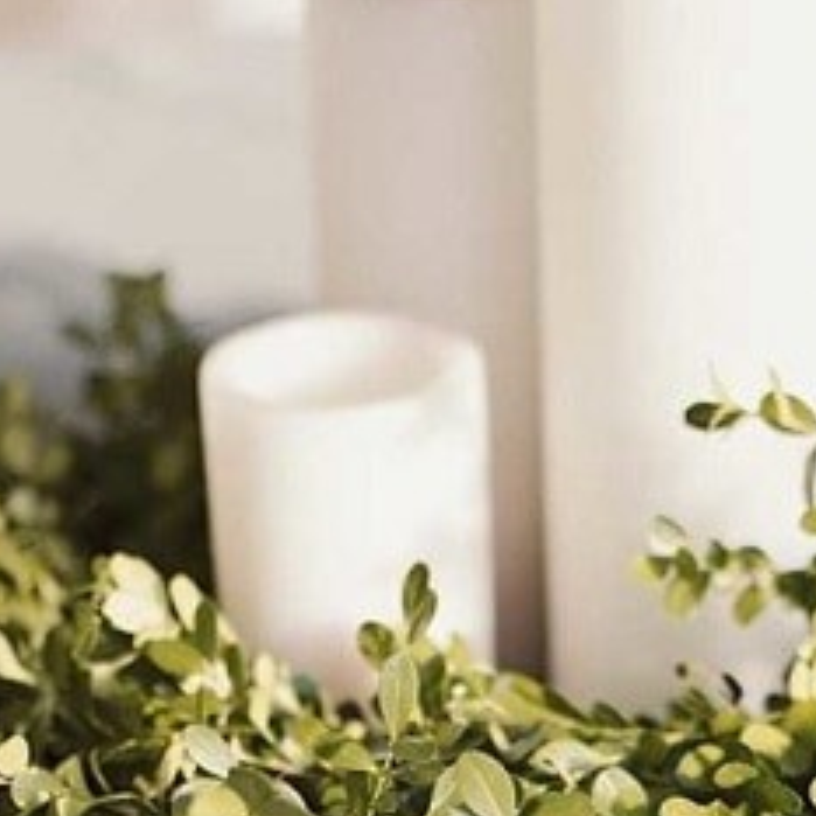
Would a ruler show the short white pillar candle @ column 348, row 485 as wider than 0.4 feet? No
Report the depth value at the short white pillar candle @ column 348, row 485. I need it in feet. A rough figure will do. Leave out the unit. 4
How far is the tall white pillar candle @ column 439, row 183 from me, looking through this camera (feet)? A rough figure will do. Leave out the unit. 5
